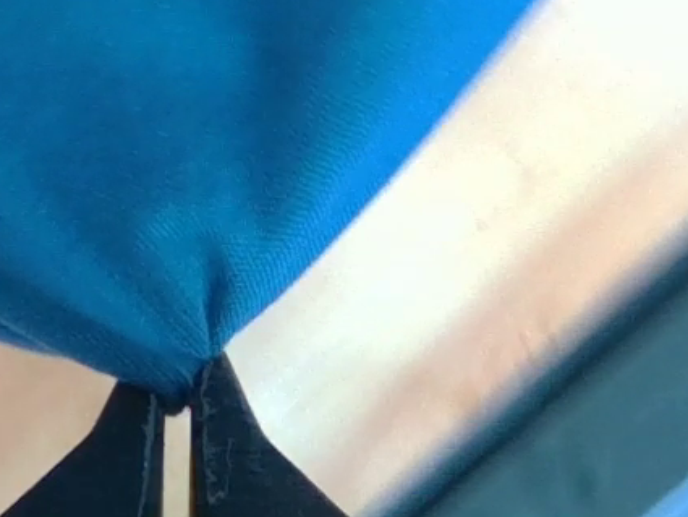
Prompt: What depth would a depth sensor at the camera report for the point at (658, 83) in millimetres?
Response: roughly 270 mm

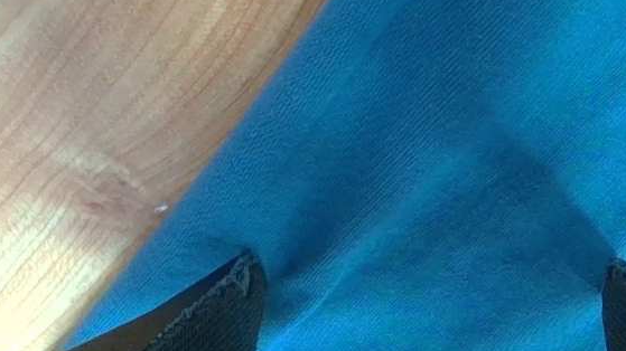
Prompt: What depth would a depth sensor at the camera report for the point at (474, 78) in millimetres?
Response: roughly 123 mm

